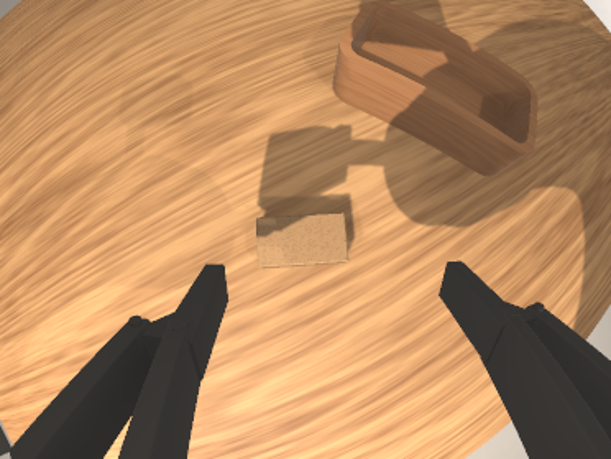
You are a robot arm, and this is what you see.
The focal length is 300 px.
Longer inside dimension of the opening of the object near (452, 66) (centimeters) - 15 cm
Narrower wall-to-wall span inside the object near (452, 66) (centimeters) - 7 cm
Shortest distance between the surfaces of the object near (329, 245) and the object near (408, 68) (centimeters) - 9 cm
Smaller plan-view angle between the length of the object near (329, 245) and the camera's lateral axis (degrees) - 4 deg
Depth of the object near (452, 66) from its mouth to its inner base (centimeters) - 4 cm
